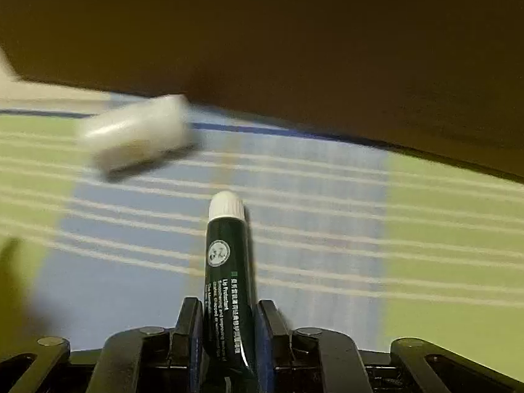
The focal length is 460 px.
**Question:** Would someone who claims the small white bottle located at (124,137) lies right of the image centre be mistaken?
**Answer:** Yes

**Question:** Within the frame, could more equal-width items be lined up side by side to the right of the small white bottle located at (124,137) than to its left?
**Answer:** Yes

